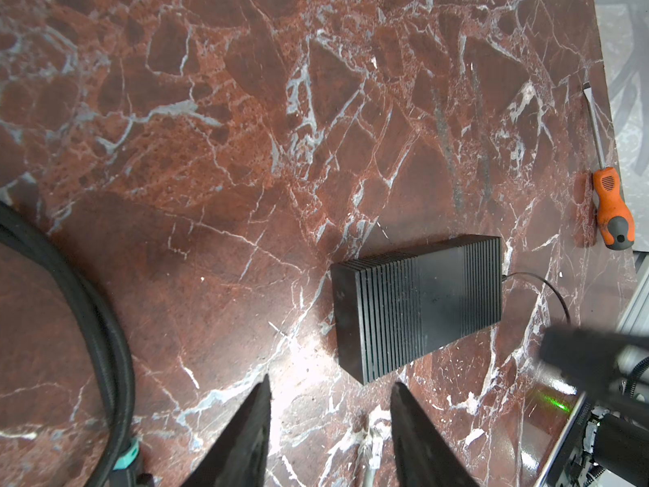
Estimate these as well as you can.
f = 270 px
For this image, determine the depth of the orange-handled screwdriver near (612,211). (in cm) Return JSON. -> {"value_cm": 32.7}
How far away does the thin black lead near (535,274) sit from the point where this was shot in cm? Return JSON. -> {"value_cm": 29.2}
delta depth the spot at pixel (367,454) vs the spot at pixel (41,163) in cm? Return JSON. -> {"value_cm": 8.8}
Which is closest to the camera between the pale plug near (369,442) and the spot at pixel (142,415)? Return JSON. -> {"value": "spot at pixel (142,415)"}
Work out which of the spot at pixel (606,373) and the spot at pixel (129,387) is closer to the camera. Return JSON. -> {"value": "spot at pixel (129,387)"}
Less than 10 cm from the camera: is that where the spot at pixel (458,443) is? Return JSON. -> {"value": false}
